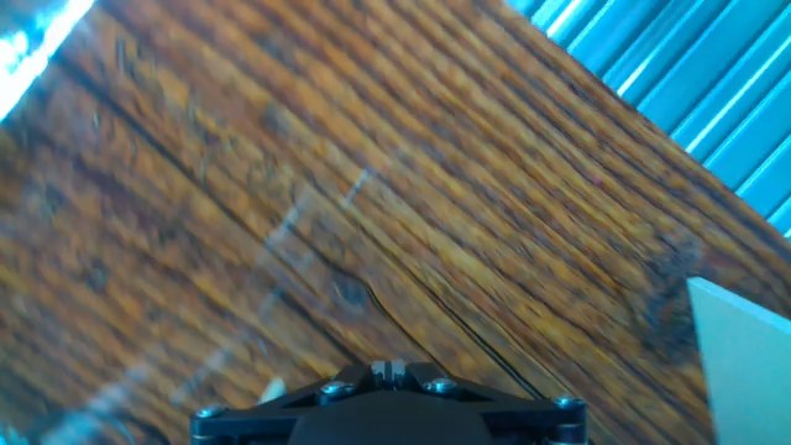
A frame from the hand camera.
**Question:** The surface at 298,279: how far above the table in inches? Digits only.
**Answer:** 0.0

